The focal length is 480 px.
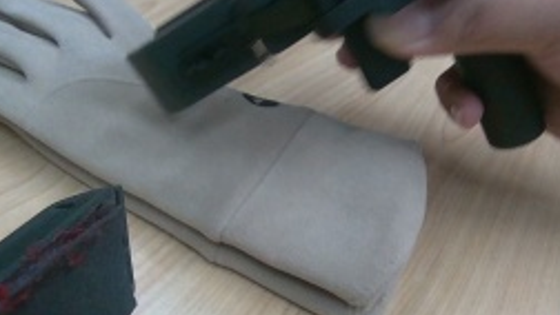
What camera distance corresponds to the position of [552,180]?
0.767 feet

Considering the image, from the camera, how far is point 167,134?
0.183 m

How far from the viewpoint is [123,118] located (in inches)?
7.40

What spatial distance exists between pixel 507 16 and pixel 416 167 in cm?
5.9

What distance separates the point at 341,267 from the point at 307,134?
0.053 metres

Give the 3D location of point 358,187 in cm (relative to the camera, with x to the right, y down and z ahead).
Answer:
(2.8, 1.1, 16.6)

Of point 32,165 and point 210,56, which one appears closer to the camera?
point 210,56

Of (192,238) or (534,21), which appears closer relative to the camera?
(534,21)

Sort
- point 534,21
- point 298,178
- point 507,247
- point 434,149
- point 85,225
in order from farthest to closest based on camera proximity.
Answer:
point 434,149
point 507,247
point 298,178
point 534,21
point 85,225

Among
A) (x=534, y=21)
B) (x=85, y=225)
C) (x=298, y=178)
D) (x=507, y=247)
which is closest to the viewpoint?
(x=85, y=225)

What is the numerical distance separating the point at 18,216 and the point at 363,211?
4.88 inches

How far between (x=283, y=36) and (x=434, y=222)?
0.107m

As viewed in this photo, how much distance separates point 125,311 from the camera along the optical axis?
0.087m

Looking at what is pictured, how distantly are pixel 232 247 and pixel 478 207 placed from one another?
0.379 feet

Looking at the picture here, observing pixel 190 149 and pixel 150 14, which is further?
pixel 150 14

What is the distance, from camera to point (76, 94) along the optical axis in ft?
0.638

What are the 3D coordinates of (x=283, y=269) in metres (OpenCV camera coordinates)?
(0.001, 0.037, 0.156)

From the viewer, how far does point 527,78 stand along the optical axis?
0.569 ft

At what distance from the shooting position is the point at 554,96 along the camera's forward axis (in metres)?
0.174

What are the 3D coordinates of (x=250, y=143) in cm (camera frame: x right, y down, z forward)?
(-1.1, -0.5, 17.7)

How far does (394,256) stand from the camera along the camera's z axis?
151 mm

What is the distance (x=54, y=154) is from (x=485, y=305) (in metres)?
0.177

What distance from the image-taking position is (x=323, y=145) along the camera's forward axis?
0.579 feet
